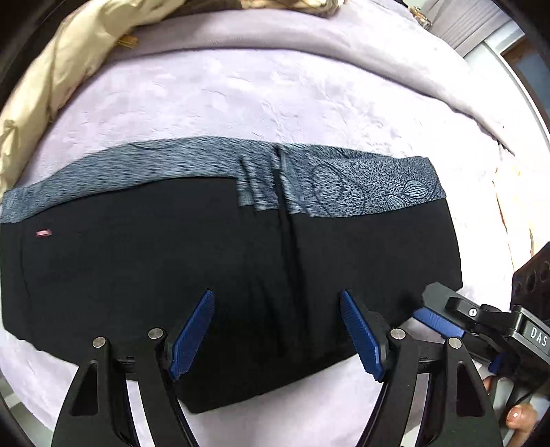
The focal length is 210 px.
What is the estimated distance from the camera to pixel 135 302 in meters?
0.106

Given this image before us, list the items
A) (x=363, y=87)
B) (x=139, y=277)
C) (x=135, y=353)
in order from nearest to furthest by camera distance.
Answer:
(x=135, y=353) → (x=139, y=277) → (x=363, y=87)

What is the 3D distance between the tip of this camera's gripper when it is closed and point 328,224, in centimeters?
5.7

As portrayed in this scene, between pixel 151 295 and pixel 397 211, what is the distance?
199 millimetres

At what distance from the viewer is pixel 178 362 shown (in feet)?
0.204

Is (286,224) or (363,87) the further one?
(363,87)

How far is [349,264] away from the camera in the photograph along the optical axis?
13.9 cm

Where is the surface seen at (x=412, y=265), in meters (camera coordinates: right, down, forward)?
(0.114, 0.028, 0.148)

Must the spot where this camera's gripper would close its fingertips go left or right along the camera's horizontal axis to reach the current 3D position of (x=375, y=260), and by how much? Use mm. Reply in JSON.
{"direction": "right", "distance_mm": 73}

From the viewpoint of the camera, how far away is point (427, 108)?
0.870 feet

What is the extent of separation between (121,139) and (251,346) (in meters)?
0.202

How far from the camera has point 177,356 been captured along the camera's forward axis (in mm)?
63

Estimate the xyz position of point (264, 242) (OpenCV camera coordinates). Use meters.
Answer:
(-0.007, 0.007, 0.135)

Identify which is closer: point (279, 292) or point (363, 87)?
point (279, 292)

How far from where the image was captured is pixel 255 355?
0.374 ft

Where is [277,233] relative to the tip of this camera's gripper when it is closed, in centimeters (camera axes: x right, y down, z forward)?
(0.1, -3.3, 0.8)

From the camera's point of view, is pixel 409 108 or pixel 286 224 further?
pixel 409 108

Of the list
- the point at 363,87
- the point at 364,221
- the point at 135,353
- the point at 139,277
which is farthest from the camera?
the point at 363,87

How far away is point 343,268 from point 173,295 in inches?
4.34

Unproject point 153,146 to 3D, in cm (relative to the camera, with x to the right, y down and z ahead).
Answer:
(-9.4, -6.6, 13.4)

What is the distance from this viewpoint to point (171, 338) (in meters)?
0.068

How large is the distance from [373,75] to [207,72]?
248 mm

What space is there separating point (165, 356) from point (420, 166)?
0.285 metres

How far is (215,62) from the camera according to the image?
0.593 ft

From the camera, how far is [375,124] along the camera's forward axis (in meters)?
0.213

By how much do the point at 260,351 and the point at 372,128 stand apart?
0.247m

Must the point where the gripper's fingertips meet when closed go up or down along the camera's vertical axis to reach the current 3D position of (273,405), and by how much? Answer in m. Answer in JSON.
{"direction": "down", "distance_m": 0.085}
